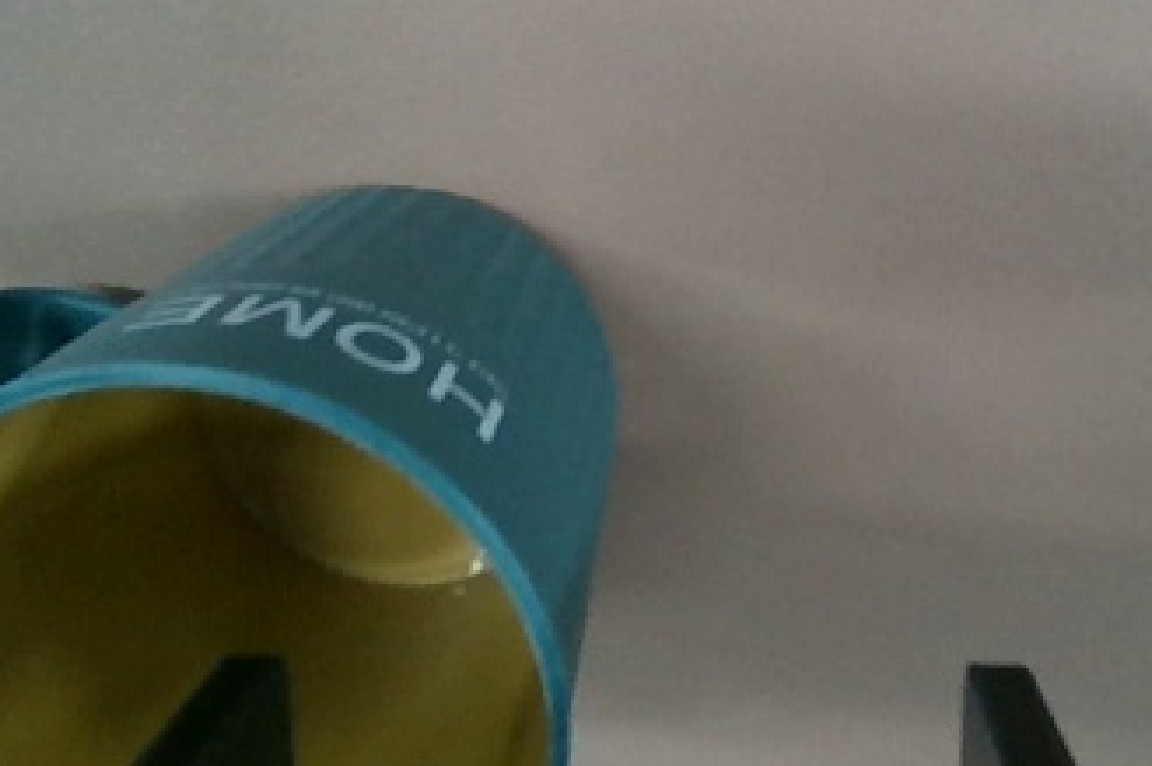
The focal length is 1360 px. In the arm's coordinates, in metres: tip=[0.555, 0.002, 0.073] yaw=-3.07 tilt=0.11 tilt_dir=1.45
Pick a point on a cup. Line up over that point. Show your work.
Cup: pixel (190, 582)
Going straight down, the gripper lands at: (670, 458)
Error right in the picture ~ -0.078 m
Error up in the picture ~ -0.011 m
Picture right, in the arm's axes = (cos(yaw), sin(yaw)) = (cos(-3.07), sin(-3.07)) = (-0.997, -0.072)
Picture up, in the arm's axes = (-sin(yaw), cos(yaw)) = (0.072, -0.997)
Move = error right * picture right + error up * picture up = -0.078 * (-0.997, -0.072) + (-0.011) * (0.072, -0.997) = (0.077, 0.017) m
Goal = tip + move = (0.555, 0.002) + (0.077, 0.017) = (0.632, 0.019) m
Length of the move = sqrt(0.077**2 + 0.017**2) = 0.079 m
Already lined up (within 0.02 m)? 0.079 >= 0.02, so no
